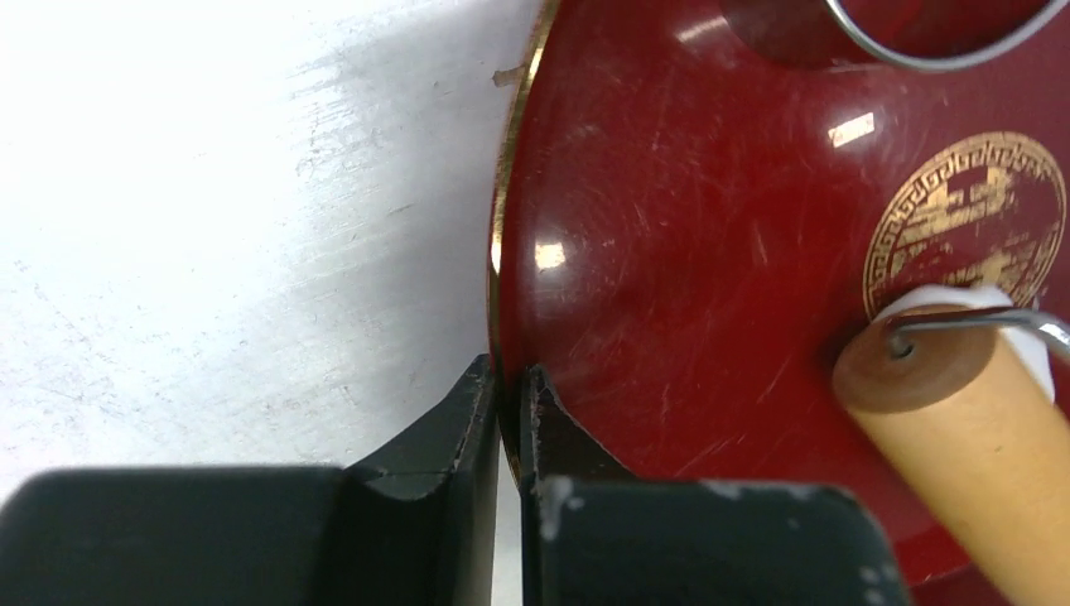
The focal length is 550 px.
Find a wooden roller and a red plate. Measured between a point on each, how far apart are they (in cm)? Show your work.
Wooden roller: pixel (960, 419), depth: about 12.9 cm
Red plate: pixel (748, 190), depth: about 14.1 cm
Gap in the image plane: about 7.4 cm
Depth gap = 14.1 - 12.9 = 1.2 cm
Straight-line distance = sqrt(gap in the image plane^2 + depth gap^2) = sqrt(7.4^2 + 1.2^2) = 7.5 cm
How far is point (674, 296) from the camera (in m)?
0.146
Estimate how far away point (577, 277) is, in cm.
13.4
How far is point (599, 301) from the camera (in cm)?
13.8
